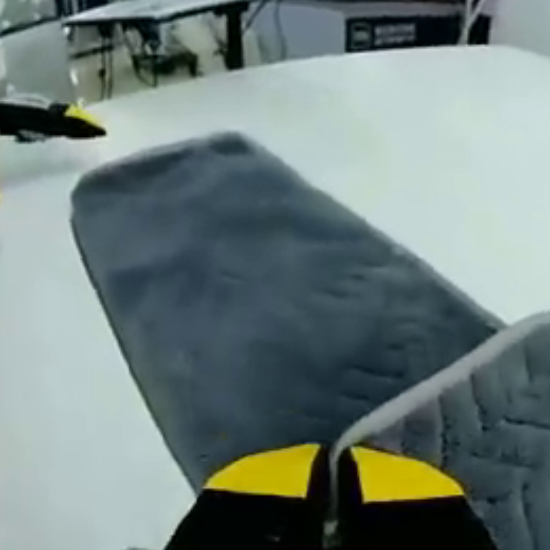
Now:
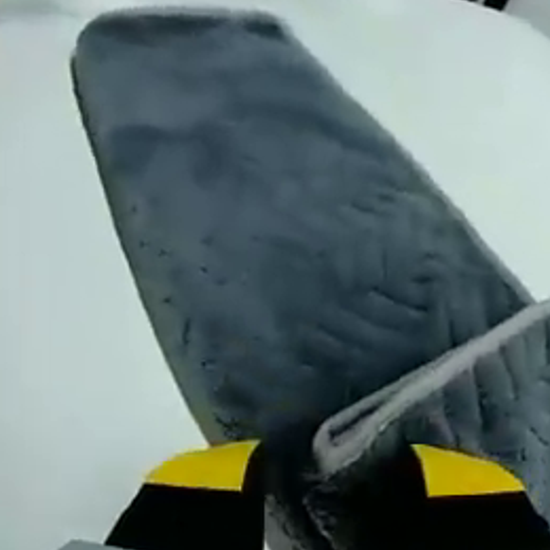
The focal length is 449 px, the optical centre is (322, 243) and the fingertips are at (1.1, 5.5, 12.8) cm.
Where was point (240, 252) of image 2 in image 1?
[224, 359]
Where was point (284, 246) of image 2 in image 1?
[264, 344]
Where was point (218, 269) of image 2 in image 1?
[207, 378]
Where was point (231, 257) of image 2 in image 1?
[217, 365]
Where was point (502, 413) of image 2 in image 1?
[466, 447]
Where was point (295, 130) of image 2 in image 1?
[266, 235]
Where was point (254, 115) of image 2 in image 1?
[228, 231]
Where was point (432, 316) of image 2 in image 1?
[408, 379]
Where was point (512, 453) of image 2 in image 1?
[482, 481]
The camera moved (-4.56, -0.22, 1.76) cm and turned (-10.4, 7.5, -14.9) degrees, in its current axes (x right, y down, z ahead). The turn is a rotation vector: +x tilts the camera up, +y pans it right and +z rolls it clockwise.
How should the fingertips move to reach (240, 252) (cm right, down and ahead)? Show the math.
In image 1: (224, 359)
Lens distortion: small
Without the rotation = (224, 359) rotated by (10.4, -7.5, 14.9) degrees = (147, 242)
Disparity in x = 147 − 240 = -93 px
Pixels from centre = 147 − 322 = -175 px
Depth = (focal length × move right − pixels from centre × move ahead) ÷ disparity = (449 × (-4.56) − (-175) × 1.76) ÷ (-93) = (-2047.44 − (-308)) ÷ (-93) = -1739.44 ÷ (-93) = 18.7 cm
Right of the camera = (x − centre x) × depth ÷ focal length = (240 − 322) × 18.7 ÷ 449 = -3.4 cm
Down from the camera = (y − centre y) × depth ÷ focal length = (252 − 243) × 18.7 ÷ 449 = 0.4 cm
Offset = (right, down, depth) − fingertips = (-3.4, 0.4, 18.7) − (1.1, 5.5, 12.8) = (-4.5, -5.1, 5.9) cm
Would the fingertips close on that exact spot? no
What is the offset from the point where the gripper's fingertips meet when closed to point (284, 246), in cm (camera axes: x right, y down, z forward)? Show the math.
In image 1: (264, 344)
Lens distortion: small
Without the rotation = (264, 344) rotated by (10.4, -7.5, 14.9) degrees = (191, 237)
Disparity in x = 191 − 284 = -93 px
Pixels from centre = 191 − 322 = -131 px
Depth = (focal length × move right − pixels from centre × move ahead) ÷ disparity = (449 × (-4.56) − (-131) × 1.76) ÷ (-93) = (-2047.44 − (-230.56)) ÷ (-93) = -1816.88 ÷ (-93) = 19.5 cm
Right of the camera = (x − centre x) × depth ÷ focal length = (284 − 322) × 19.5 ÷ 449 = -1.7 cm
Down from the camera = (y − centre y) × depth ÷ focal length = (246 − 243) × 19.5 ÷ 449 = 0.1 cm
Offset = (right, down, depth) − fingertips = (-1.7, 0.1, 19.5) − (1.1, 5.5, 12.8) = (-2.8, -5.4, 6.7) cm
Would the fingertips close on that exact spot? no
